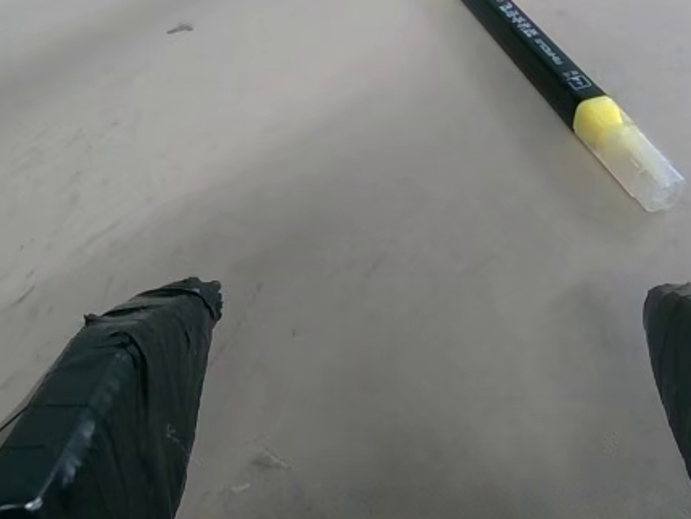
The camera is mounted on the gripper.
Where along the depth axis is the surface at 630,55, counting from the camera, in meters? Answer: 0.176 m
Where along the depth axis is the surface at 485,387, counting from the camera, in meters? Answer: 0.115 m
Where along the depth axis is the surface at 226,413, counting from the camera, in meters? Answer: 0.117 m
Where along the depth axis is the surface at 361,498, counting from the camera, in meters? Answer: 0.105 m
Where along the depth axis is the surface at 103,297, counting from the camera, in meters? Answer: 0.138 m
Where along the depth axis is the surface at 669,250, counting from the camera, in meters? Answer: 0.131 m
